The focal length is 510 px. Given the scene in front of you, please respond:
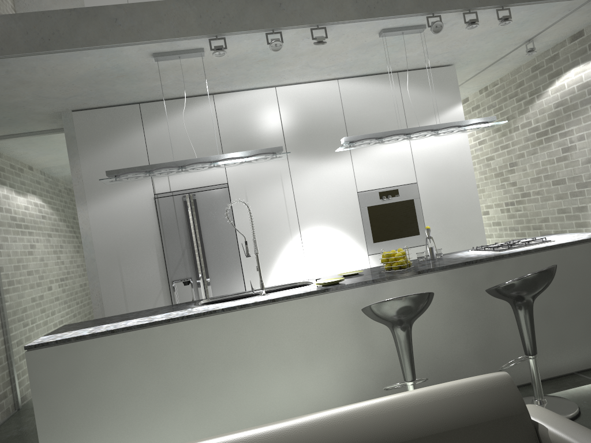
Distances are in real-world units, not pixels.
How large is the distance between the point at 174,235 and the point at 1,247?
2020 mm

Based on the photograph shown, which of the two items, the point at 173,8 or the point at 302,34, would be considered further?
the point at 302,34

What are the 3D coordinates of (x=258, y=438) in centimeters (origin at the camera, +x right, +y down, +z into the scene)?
(-13, 77, 183)

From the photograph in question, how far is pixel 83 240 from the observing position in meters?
5.12

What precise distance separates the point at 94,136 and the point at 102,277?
4.65 ft

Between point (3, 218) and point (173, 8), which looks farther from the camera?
point (3, 218)

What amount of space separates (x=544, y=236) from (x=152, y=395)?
12.0 feet

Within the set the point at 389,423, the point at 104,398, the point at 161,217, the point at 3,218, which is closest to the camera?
the point at 389,423

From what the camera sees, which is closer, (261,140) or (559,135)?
(261,140)

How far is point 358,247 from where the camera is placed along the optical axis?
5567 mm

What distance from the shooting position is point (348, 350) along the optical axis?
3557 mm

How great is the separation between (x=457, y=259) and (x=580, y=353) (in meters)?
1.13

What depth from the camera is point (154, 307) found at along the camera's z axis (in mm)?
5195

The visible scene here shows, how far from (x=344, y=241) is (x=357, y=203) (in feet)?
1.47

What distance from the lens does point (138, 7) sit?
12.6 feet

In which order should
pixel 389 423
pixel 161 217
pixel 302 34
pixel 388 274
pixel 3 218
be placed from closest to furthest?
pixel 389 423 < pixel 388 274 < pixel 302 34 < pixel 161 217 < pixel 3 218

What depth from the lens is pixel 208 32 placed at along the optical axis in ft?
12.8

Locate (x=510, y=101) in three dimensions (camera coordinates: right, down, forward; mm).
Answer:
(2839, -1589, 6758)

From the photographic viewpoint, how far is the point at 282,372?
137 inches

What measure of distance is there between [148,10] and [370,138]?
1999 mm

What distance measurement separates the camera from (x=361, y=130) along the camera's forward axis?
222 inches

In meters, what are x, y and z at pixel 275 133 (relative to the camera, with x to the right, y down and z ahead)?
(-0.22, -0.94, 5.48)

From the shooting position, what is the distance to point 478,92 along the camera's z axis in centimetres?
746
